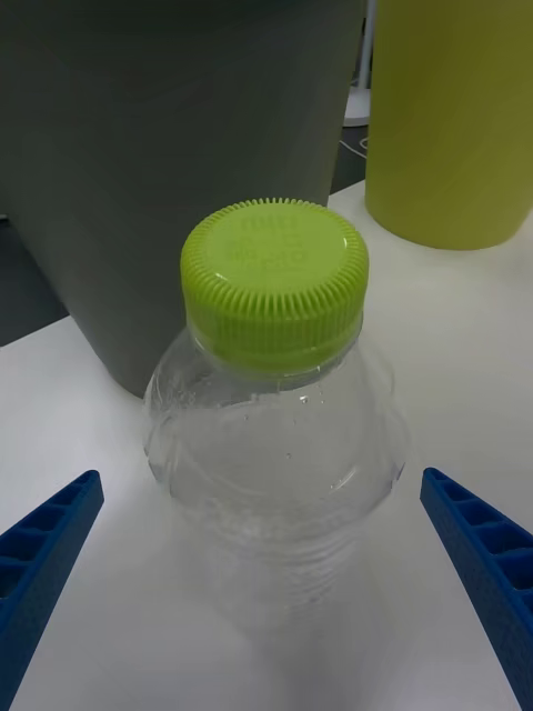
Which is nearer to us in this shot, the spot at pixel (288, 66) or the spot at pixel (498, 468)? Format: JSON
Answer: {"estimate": "spot at pixel (288, 66)"}
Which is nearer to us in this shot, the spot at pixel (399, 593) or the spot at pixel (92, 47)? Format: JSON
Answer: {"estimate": "spot at pixel (92, 47)"}
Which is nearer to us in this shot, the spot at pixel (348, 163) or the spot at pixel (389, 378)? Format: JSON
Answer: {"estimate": "spot at pixel (389, 378)"}
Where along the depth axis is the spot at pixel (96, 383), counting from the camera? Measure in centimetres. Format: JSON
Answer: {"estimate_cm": 31.0}
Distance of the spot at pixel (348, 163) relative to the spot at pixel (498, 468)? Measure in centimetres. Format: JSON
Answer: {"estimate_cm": 42.8}
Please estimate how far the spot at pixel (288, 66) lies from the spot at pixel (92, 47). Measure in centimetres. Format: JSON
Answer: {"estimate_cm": 6.2}
